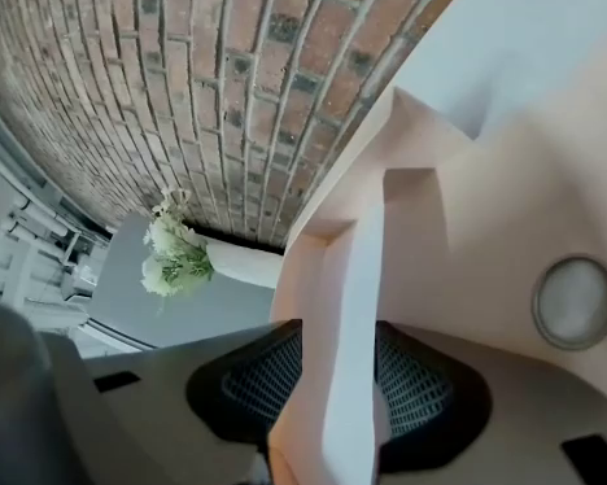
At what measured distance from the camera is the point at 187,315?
73.0 centimetres

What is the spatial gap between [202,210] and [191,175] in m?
0.246

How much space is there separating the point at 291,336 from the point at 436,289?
7.6cm

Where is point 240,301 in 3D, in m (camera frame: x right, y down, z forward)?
(-0.266, 0.246, 0.807)

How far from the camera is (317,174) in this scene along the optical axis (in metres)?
0.456

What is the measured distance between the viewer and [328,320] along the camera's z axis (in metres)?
0.197

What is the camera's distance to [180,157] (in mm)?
490

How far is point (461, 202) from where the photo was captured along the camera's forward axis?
0.078 m

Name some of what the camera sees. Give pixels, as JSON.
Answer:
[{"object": "round snap", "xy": [577, 302]}]

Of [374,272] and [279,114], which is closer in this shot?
[374,272]

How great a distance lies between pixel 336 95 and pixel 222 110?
22.7cm

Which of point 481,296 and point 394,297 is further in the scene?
point 394,297

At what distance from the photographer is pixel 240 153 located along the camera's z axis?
44.1 cm

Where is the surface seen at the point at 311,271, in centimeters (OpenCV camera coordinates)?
(0.9, 3.4, 22.9)

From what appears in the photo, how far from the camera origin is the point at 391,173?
0.112 metres

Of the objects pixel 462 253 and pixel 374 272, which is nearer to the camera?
pixel 462 253

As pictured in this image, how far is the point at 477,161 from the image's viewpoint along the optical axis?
70mm

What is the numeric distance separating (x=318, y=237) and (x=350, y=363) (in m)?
0.136
